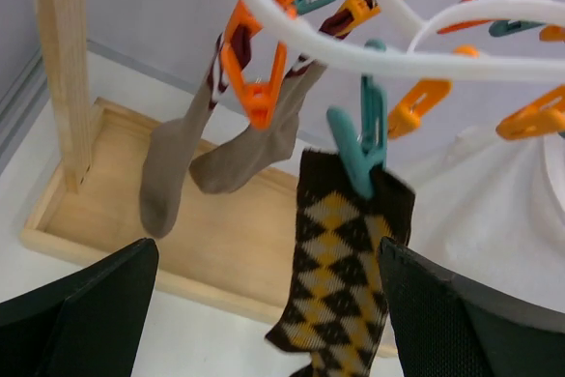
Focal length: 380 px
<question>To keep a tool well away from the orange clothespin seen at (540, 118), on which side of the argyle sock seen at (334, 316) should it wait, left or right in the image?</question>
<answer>Left.</answer>
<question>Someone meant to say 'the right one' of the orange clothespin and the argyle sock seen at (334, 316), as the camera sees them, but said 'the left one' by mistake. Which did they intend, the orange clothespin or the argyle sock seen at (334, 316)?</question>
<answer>The orange clothespin.</answer>
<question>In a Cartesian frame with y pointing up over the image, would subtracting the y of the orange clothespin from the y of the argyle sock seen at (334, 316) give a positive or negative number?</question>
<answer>Negative.</answer>
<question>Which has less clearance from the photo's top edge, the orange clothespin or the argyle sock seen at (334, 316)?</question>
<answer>The orange clothespin.</answer>
